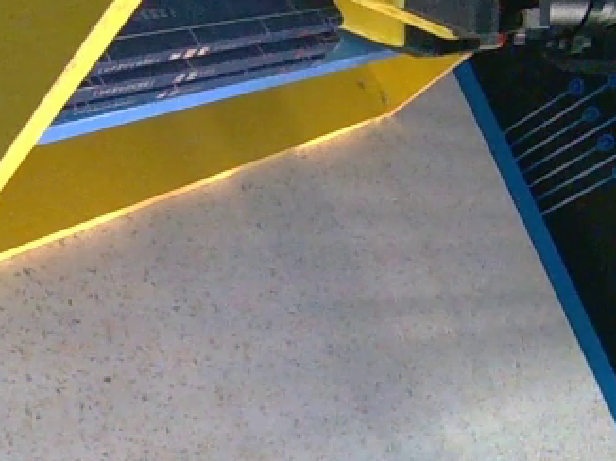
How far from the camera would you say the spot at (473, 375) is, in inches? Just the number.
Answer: 24.7
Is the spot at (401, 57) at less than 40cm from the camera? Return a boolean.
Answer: False
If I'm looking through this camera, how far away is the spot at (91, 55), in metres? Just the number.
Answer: 0.229
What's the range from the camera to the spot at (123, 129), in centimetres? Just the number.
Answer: 47.6
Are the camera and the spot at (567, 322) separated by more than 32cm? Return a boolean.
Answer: True
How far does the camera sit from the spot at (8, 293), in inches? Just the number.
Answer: 14.9
